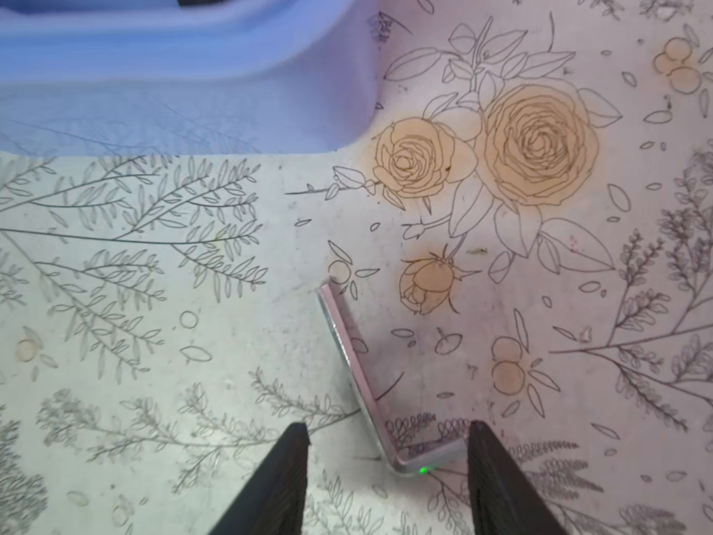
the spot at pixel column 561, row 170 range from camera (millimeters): 108
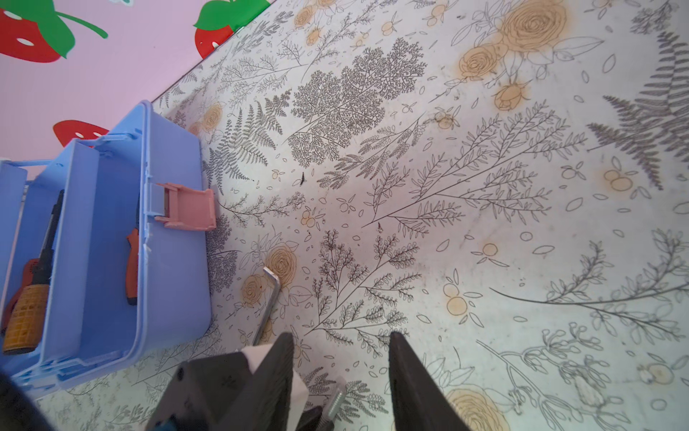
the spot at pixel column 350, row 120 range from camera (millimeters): 238
